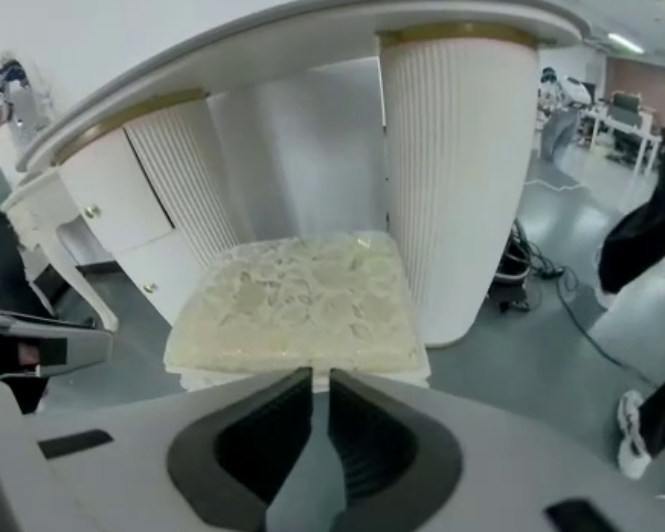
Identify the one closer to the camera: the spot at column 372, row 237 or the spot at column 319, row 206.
The spot at column 372, row 237.
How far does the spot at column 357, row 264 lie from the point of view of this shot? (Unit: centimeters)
32.9 centimeters.
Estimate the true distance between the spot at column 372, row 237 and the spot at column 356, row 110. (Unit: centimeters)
41.6 centimeters.
